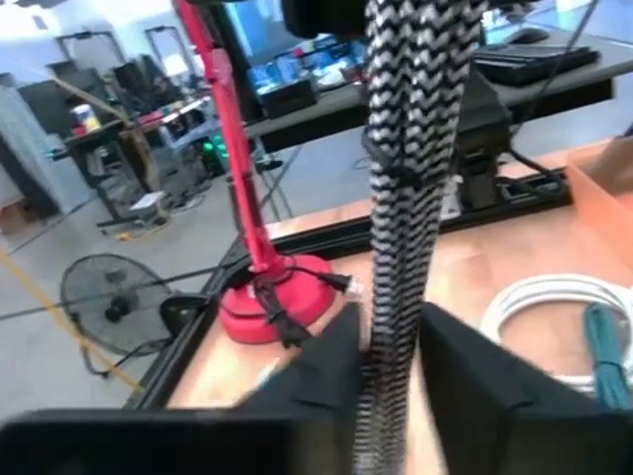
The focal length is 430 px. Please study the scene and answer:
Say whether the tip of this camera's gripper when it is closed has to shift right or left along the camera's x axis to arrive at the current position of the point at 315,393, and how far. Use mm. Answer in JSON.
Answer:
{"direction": "left", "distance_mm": 18}

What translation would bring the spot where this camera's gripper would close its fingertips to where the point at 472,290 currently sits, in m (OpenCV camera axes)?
(0.141, 0.034, 0.316)

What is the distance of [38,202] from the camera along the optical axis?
17.712 feet

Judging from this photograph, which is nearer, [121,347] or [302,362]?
[302,362]

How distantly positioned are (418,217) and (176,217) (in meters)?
4.480

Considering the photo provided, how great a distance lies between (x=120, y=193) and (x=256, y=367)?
4810mm

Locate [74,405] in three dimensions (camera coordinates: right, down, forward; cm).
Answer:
(-112.0, 78.2, 204.3)

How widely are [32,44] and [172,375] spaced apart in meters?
5.539

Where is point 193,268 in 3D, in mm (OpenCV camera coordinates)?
(-844, 215, 3008)

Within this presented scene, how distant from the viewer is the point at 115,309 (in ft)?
6.688

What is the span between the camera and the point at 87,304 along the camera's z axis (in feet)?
6.668

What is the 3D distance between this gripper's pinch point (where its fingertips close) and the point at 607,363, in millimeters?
242

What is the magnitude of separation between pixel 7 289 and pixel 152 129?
1966 millimetres

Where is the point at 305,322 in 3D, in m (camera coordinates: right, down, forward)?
(-0.011, 0.093, 0.468)

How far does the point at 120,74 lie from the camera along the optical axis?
4.519 m

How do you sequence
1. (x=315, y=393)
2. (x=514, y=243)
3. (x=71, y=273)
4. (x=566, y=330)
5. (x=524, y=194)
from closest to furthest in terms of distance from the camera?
(x=315, y=393)
(x=566, y=330)
(x=514, y=243)
(x=524, y=194)
(x=71, y=273)

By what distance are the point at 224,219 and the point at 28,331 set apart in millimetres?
1582

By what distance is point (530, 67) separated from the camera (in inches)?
29.40

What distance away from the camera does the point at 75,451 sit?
0.038 m

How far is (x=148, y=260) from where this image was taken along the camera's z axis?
3442mm

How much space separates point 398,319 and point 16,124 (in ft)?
18.936

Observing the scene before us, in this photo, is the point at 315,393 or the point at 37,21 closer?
the point at 315,393

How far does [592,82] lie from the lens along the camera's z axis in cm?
70.8

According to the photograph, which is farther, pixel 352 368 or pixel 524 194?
pixel 524 194

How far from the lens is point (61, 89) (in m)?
4.090

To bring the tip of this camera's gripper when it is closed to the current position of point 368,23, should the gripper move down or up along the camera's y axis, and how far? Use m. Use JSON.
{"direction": "up", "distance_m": 0.051}

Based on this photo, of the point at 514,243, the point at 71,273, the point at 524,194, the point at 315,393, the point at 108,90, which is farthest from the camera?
the point at 108,90
